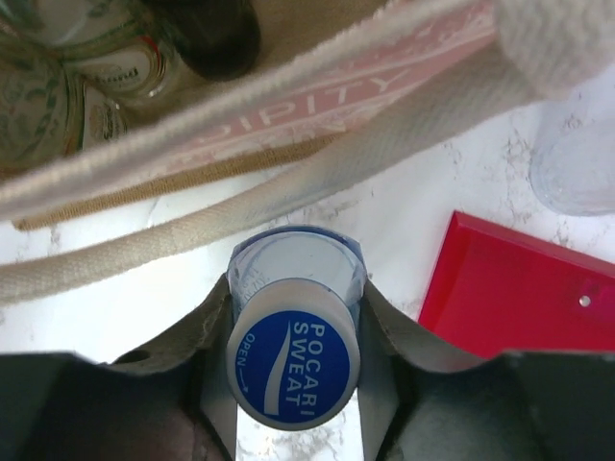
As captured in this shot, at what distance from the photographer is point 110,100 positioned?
251 mm

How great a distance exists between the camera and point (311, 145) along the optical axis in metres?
0.283

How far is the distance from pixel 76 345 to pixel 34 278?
18.1cm

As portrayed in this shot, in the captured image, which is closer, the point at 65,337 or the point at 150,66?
the point at 150,66

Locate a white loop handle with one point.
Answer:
[317,182]

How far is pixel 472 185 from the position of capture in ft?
0.943

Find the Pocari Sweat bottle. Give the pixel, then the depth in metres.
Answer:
[293, 360], 0.084 metres

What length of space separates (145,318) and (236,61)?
20.2 cm

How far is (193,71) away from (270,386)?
0.255 metres

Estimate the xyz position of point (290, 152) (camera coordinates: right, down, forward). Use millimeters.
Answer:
(-12, -60, 284)

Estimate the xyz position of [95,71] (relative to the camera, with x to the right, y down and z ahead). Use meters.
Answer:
(-0.123, -0.093, 0.217)

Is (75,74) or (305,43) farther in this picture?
(305,43)

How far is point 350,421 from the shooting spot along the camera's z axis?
2.66 inches

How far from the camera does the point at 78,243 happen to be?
285 mm

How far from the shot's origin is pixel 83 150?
21.2 cm

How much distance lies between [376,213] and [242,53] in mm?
149

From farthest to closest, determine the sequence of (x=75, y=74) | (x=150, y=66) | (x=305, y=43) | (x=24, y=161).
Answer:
1. (x=305, y=43)
2. (x=150, y=66)
3. (x=75, y=74)
4. (x=24, y=161)

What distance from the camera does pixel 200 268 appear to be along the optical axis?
11.28 inches

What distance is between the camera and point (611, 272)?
28.5 centimetres
